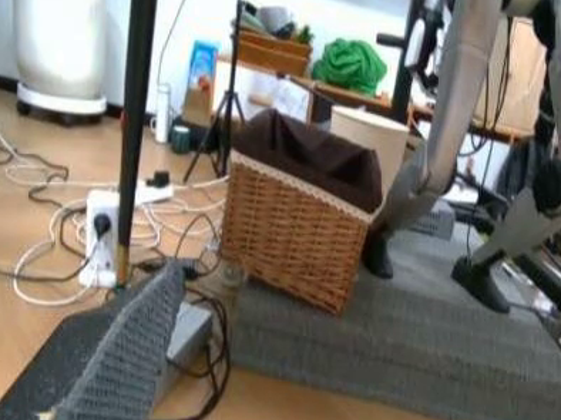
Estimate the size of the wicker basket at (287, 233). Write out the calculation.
True span ≈ 28.5 cm
Edges: (226, 206), (356, 264)
Apparent span = √((356 − 226)² + (264 − 206)²) = 142 px
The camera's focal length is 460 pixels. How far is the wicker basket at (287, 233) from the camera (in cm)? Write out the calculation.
Distance = focal length × true span ÷ apparent span = 460 × 28.5 ÷ 142 = 92.3 cm
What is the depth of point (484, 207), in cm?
206.6
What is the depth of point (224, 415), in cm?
85.1
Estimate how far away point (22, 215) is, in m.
1.314
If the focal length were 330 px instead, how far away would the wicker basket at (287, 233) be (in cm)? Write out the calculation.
Distance = focal length × true span ÷ apparent span = 330 × 28.5 ÷ 142 = 66.2 cm
